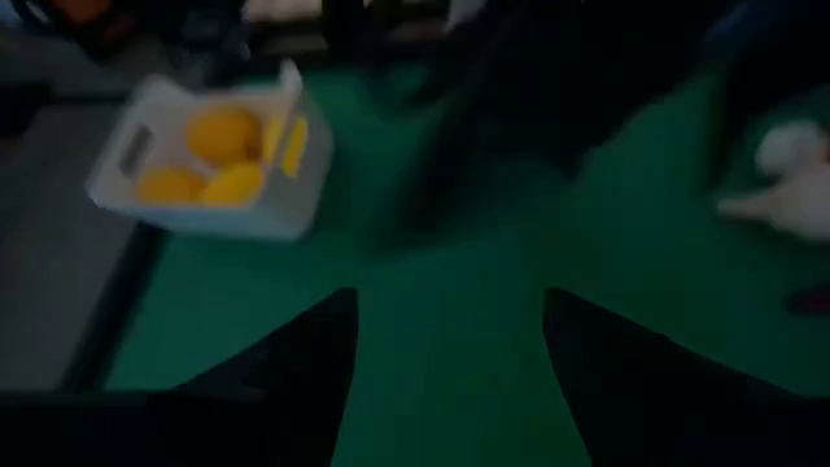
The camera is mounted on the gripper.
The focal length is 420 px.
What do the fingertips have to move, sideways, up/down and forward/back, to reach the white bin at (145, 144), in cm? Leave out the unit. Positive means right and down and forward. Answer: -28.3, +0.0, +32.4
